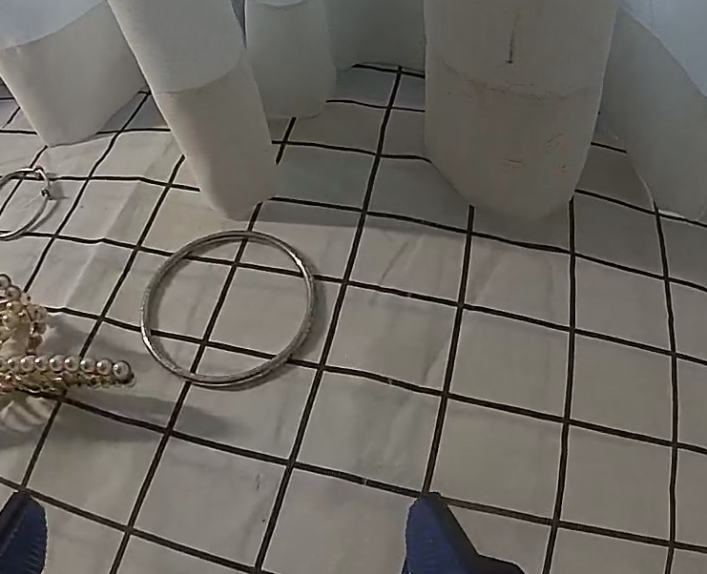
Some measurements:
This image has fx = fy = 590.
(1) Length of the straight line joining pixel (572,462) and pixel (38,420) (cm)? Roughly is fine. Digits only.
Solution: 20
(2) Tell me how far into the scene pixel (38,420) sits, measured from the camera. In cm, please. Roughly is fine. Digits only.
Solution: 20
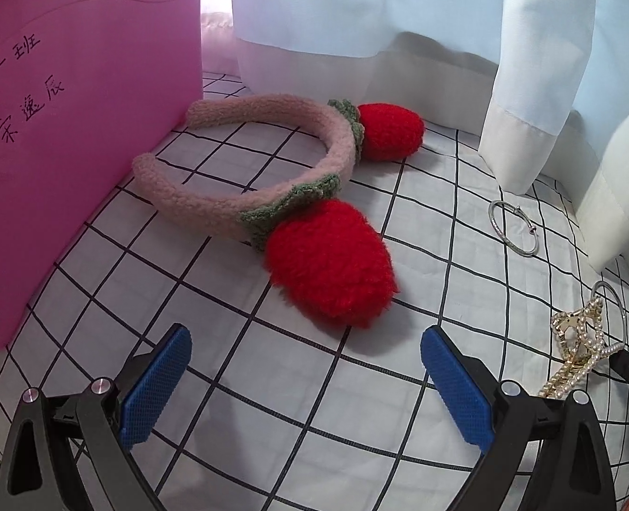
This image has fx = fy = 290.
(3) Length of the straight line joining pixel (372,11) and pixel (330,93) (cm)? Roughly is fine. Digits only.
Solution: 8
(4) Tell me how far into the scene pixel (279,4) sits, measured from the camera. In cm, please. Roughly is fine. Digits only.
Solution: 16
